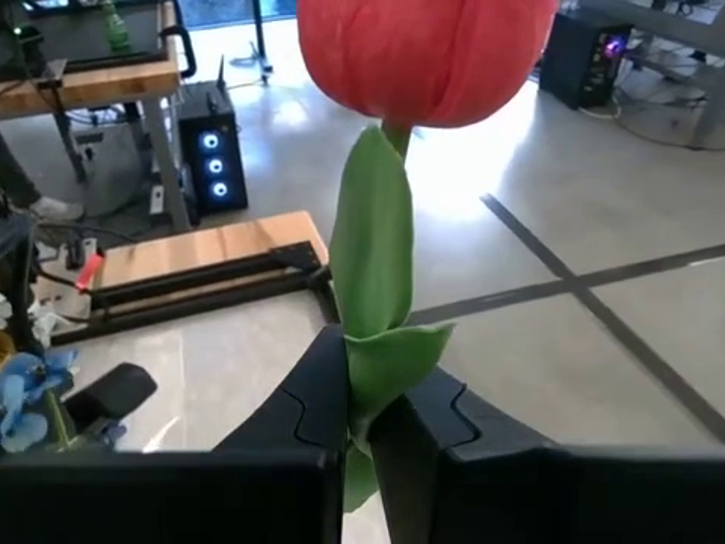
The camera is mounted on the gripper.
From the viewpoint of this photo, point (x=488, y=287) is 1.86 meters away.
Point (x=636, y=408) lies at a distance from the red tulip located at (x=419, y=55) of about 1.64 meters.
The picture puts the red tulip located at (x=419, y=55) at a depth of 0.08 meters.
From the viewpoint of this photo, point (x=663, y=133) is 2.76 meters away.
Going straight from point (x=663, y=133) to point (x=604, y=372) covers 1.81 meters.
The distance from the camera to point (x=552, y=159) is 2.59 meters.
The distance between the lens and point (x=620, y=230) is 2.13 meters.
